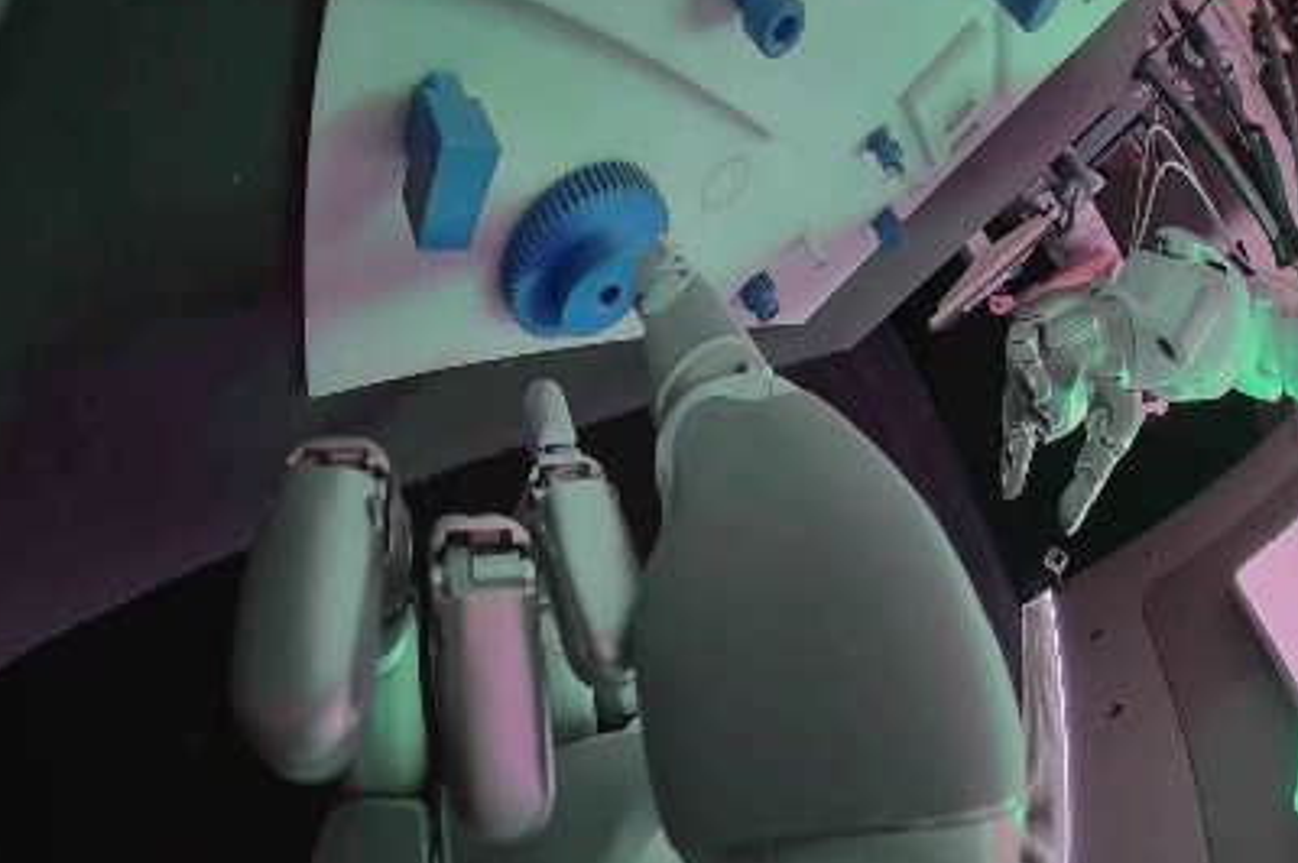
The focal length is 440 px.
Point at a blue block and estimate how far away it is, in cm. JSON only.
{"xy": [449, 160], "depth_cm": 6.5}
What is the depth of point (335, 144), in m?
0.066
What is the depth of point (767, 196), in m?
0.182
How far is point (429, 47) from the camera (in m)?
0.064
